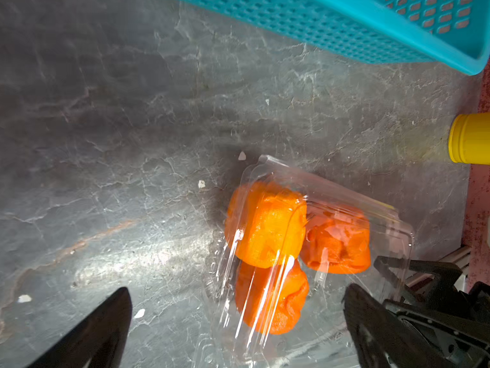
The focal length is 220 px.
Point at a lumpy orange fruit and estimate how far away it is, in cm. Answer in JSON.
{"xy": [269, 300], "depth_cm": 18.3}
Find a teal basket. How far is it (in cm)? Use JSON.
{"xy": [376, 23], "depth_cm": 13.6}
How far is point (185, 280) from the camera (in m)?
0.202
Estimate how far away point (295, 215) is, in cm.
17.5
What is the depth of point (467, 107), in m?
0.454
